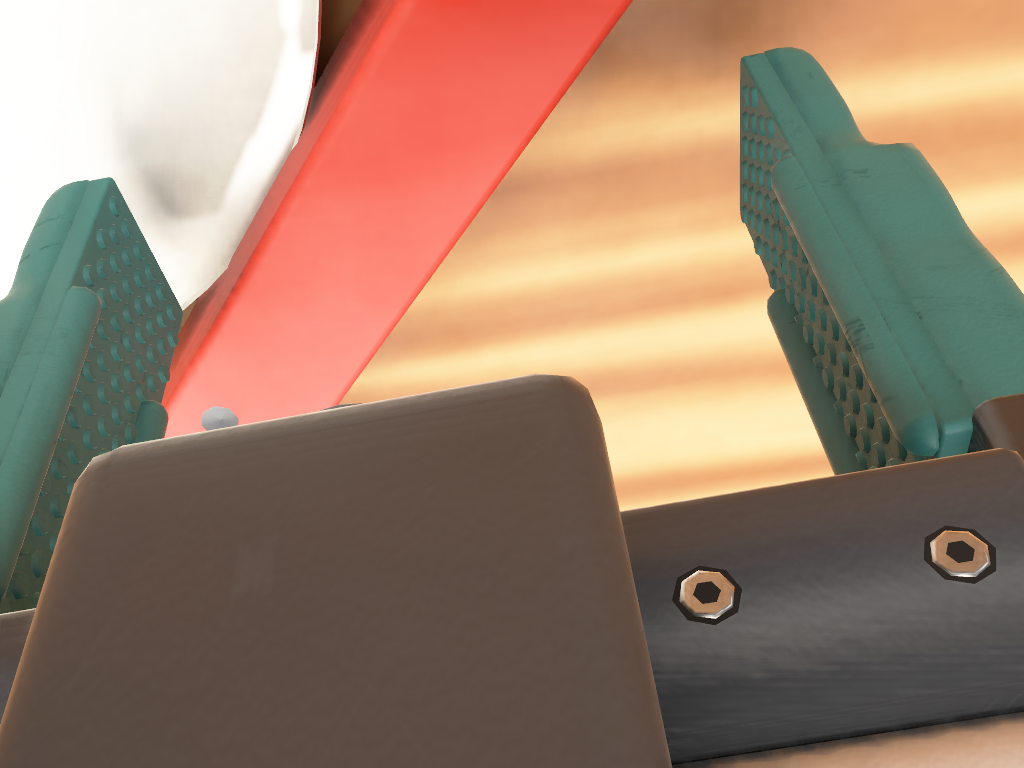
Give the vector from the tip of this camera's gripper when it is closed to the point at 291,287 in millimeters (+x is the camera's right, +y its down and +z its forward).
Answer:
(-26, 14, 10)

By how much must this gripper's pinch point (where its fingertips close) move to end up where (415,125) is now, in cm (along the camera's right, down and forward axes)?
(-0.3, -0.8, -0.9)

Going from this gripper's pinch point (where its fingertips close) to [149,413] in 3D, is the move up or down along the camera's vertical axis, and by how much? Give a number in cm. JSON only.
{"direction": "down", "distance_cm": 3.4}

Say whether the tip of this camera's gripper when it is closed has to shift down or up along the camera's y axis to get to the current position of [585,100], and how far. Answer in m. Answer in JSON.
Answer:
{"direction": "up", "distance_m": 0.021}

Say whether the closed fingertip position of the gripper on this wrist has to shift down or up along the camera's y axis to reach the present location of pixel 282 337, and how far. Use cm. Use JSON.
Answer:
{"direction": "down", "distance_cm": 2.2}

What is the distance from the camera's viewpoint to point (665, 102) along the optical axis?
0.583 ft

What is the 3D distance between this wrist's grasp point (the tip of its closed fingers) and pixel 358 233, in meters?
0.015

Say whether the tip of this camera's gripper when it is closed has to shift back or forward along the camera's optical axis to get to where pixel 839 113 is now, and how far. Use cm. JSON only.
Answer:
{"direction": "back", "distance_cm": 2.7}

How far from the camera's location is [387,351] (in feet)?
0.703

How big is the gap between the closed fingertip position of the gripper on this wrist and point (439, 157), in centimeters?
0.7

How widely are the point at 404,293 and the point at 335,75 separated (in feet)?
0.121

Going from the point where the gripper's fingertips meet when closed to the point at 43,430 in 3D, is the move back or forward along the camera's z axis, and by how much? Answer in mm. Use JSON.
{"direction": "back", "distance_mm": 44}

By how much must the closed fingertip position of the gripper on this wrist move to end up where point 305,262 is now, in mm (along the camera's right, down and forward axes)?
(-23, 10, 7)

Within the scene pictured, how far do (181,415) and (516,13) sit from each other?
0.098 m

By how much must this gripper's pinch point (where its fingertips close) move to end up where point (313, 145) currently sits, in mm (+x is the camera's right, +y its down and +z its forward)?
(-19, -6, -6)

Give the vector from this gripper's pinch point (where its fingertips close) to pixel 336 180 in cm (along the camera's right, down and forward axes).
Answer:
(-1.6, -0.1, -0.3)

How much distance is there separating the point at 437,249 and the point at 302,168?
25 mm

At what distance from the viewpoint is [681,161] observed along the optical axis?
18.7cm

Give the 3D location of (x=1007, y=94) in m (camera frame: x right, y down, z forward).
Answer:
(0.092, -0.054, 0.182)

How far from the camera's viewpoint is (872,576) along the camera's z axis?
2.69 inches
